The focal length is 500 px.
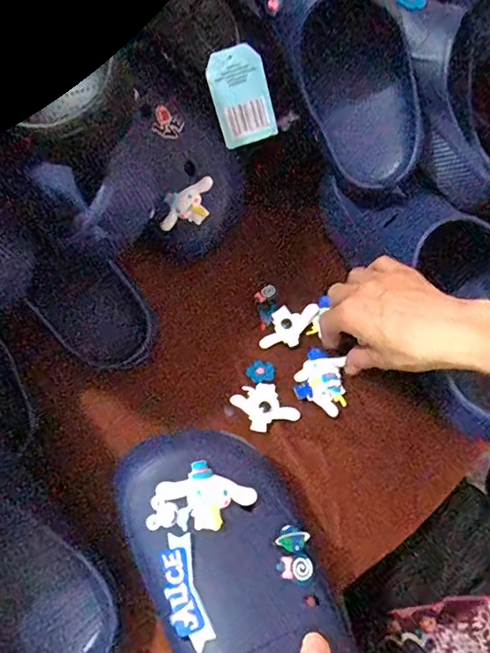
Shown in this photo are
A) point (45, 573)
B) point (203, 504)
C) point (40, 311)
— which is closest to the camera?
point (203, 504)

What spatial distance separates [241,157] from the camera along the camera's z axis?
47.5cm

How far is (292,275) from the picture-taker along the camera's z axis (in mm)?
493

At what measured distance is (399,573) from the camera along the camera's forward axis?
455 mm

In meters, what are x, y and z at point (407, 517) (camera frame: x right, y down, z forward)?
(0.136, 0.160, 0.417)

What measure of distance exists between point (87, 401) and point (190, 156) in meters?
0.24

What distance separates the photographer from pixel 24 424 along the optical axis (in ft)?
1.26

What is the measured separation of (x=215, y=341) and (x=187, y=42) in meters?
0.26

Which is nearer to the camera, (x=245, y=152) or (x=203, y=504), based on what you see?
(x=203, y=504)

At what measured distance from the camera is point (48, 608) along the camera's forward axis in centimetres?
33.4

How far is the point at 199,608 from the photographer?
28.9cm

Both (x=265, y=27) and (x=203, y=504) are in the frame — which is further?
(x=265, y=27)

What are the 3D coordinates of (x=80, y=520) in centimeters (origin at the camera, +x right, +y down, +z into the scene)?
(-12.7, 14.9, 38.2)

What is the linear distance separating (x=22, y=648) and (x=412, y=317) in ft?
1.09

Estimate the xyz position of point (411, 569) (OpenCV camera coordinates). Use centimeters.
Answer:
(15.3, 22.3, 45.6)

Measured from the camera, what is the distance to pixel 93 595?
1.159 ft

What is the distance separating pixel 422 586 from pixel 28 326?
1.351 feet

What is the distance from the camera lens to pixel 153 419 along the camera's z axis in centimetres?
44.1

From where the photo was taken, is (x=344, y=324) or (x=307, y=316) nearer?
(x=344, y=324)

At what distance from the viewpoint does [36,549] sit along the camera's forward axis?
350 mm

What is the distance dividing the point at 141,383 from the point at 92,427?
55 millimetres

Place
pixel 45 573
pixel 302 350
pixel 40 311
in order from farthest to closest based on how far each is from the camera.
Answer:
pixel 302 350 > pixel 40 311 > pixel 45 573

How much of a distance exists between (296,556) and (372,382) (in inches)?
7.07
